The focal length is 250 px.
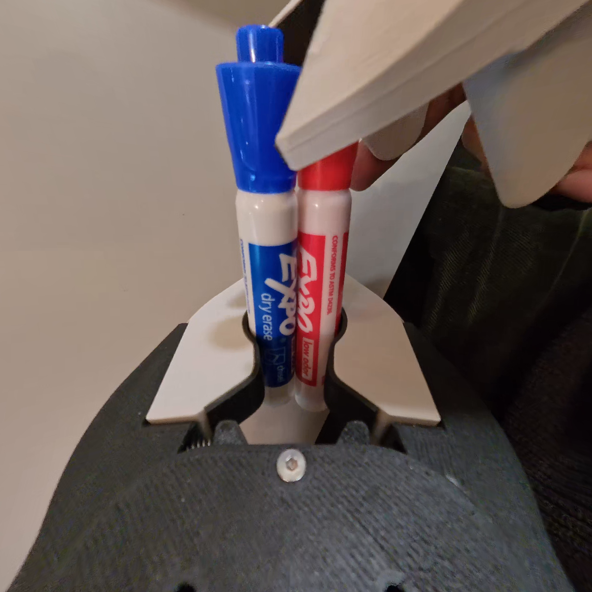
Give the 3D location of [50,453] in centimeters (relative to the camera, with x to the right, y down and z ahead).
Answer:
(-15.5, 9.9, 15.6)

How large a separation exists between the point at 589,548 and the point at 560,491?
0.074 ft

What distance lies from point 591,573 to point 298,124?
8.75 inches

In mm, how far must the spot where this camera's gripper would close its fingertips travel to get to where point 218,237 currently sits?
64

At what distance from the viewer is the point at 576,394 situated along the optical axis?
0.151 metres

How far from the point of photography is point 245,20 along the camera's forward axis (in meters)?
0.184

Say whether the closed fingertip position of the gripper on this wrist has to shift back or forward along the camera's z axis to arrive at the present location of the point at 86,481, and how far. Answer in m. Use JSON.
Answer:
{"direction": "back", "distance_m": 0.094}

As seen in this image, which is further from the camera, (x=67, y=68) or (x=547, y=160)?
(x=67, y=68)

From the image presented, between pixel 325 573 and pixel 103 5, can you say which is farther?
pixel 103 5

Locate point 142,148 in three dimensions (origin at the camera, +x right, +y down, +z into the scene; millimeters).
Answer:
(-109, -104, 176)

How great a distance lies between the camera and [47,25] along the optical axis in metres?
0.188

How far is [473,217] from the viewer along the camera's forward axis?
213mm

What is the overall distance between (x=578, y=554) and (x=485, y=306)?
0.145m

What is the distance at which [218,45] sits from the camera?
0.599 ft

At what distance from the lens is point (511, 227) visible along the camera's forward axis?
20.9 cm

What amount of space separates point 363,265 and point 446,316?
0.334 feet

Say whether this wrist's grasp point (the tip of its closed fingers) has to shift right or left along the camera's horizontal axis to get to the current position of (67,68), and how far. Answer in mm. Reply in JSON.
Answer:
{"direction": "left", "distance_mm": 168}

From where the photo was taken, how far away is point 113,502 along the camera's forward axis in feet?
0.148

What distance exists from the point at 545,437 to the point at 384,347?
0.156 meters

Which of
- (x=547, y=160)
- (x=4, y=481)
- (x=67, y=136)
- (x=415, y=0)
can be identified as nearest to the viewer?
(x=415, y=0)

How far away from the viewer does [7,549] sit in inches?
5.94

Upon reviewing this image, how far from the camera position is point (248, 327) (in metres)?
0.096

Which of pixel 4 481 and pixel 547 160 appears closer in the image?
pixel 547 160

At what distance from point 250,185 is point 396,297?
0.588 ft

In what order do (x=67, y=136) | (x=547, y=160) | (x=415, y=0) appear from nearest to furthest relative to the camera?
1. (x=415, y=0)
2. (x=547, y=160)
3. (x=67, y=136)

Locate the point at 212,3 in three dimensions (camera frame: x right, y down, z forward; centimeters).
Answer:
(-6.2, -21.9, 18.6)

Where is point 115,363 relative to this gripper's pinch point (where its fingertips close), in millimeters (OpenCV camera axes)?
(-116, 53, 17)
